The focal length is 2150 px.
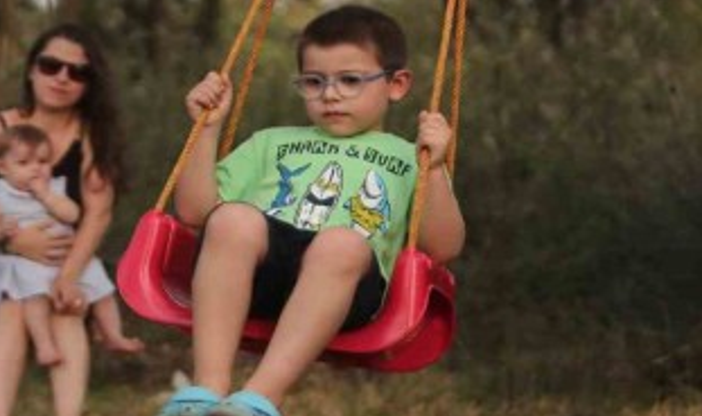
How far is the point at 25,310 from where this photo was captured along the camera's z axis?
23.5ft

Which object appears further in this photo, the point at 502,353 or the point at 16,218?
the point at 502,353

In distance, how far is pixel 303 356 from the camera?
16.3 ft

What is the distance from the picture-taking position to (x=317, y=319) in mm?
5008

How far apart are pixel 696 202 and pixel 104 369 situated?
2.71 meters

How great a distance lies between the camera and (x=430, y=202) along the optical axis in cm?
534

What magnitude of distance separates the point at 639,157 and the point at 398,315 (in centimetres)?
475

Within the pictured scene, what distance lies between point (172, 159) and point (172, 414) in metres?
5.54

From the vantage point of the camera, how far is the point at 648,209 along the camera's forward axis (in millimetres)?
9072

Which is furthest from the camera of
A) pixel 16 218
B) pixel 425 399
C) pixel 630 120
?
pixel 630 120

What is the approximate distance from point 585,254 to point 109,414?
7.74 ft

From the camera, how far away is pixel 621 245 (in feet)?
31.2

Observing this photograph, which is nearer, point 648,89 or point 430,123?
point 430,123

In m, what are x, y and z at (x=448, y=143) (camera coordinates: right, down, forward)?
(0.23, -0.15, 5.13)

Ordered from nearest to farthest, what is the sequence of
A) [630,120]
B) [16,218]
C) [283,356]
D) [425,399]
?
[283,356], [16,218], [425,399], [630,120]

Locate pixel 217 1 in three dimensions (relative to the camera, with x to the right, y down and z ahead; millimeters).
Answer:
(-1382, -2148, 22262)

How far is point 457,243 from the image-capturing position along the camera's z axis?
5404mm

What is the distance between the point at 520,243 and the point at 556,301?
33 cm

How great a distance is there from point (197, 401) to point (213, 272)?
0.46 metres

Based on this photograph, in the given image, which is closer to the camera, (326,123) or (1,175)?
(326,123)

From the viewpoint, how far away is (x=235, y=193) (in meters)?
5.43

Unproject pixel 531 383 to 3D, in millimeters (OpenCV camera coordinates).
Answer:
(693, 673, 8350)

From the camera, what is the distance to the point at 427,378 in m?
8.93
